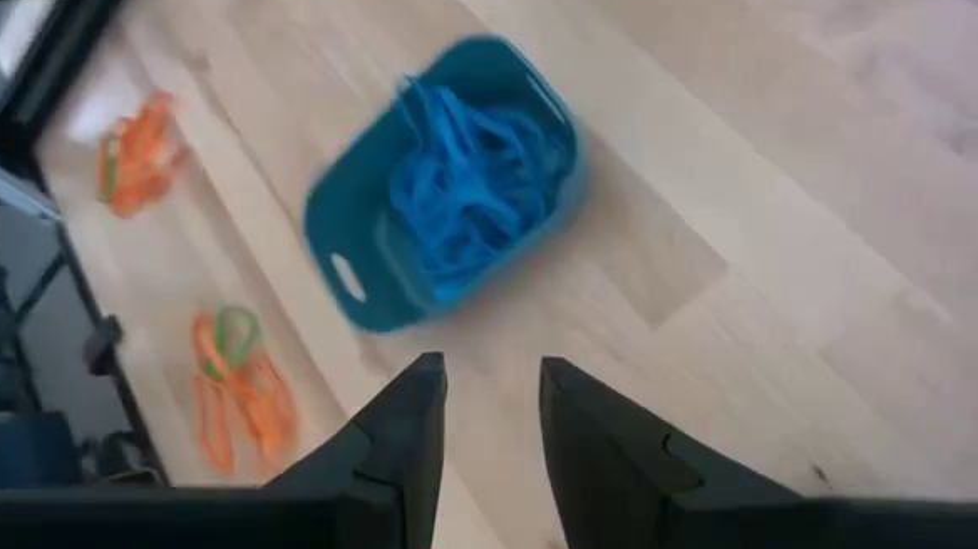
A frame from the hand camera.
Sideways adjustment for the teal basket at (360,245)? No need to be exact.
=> 0.06 meters to the left.
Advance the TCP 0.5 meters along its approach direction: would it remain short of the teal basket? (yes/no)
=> No.
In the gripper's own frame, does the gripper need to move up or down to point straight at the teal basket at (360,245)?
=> Down.
